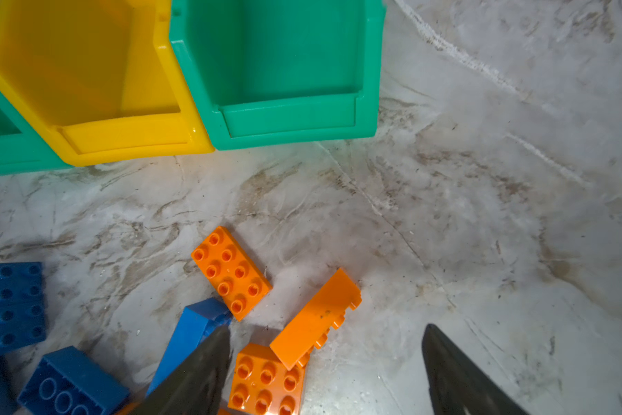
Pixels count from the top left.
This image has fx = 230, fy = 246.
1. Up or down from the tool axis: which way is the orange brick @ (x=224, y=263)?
down
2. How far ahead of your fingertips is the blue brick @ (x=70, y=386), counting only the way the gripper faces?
1.3 inches
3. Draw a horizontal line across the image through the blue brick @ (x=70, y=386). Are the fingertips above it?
yes
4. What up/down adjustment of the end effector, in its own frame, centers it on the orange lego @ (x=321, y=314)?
1.4 inches down
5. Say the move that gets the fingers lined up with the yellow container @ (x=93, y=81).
8.0 inches left and 3.5 inches up
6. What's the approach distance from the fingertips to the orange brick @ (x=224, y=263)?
3.2 inches
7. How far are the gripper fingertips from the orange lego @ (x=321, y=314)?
2.1 inches
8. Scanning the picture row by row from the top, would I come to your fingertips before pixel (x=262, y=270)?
no
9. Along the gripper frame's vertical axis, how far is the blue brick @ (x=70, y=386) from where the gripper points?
3.9 inches down
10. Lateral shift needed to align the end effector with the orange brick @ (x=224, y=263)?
3.2 inches left
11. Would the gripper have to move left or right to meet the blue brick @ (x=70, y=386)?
left
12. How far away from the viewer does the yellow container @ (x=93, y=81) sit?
7.8 inches
